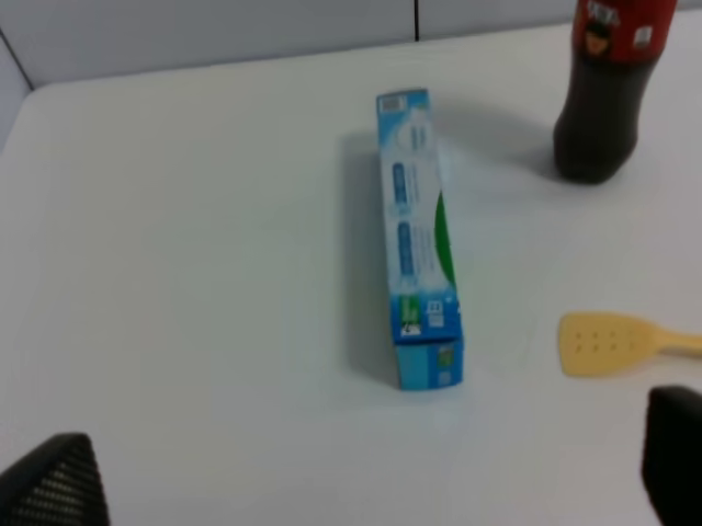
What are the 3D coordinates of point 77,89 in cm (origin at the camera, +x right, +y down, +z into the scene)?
(-29.8, -18.7, 73.7)

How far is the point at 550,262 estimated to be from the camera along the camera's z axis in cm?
51.0

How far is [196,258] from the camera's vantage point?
55.2 cm

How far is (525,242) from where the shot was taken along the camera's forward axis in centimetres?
52.6

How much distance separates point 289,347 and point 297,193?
166 millimetres

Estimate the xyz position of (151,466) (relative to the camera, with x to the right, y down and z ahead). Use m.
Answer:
(-0.126, 0.132, 0.428)

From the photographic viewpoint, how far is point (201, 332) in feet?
1.636

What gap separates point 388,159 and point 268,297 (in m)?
0.140

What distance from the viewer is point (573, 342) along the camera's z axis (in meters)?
0.458

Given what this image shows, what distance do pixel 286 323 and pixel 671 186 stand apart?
0.334m

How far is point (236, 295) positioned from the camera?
1.706 ft

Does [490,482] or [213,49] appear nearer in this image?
[490,482]

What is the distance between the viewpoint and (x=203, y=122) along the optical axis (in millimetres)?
675

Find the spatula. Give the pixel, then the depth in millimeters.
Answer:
(621,344), 451 millimeters

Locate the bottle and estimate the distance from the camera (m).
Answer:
(602,88), 0.474 m

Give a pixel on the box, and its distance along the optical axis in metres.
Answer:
[417, 288], 0.419 metres

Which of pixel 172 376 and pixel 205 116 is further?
pixel 205 116

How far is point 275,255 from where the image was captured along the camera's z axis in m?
0.544

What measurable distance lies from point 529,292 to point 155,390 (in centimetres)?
27.7

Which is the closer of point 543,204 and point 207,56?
point 543,204
